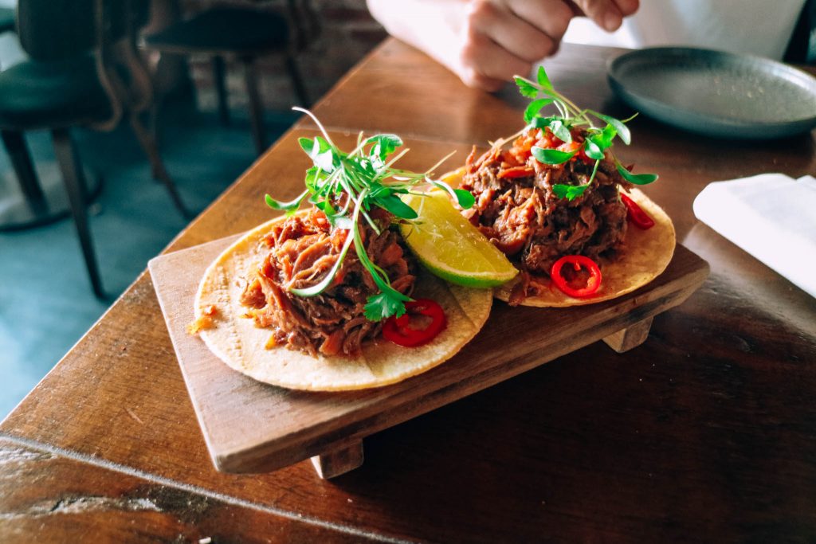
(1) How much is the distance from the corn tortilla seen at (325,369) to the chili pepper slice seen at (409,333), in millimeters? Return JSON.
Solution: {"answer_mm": 44}
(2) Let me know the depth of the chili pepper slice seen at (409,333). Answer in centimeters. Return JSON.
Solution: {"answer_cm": 39.2}
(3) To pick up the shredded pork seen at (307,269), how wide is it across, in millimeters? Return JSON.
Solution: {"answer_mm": 77}
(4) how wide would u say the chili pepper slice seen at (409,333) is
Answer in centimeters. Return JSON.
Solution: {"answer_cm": 2.1}
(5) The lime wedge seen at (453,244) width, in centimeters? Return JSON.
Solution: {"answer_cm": 3.0}
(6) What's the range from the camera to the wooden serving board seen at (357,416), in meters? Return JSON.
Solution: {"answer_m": 0.360}
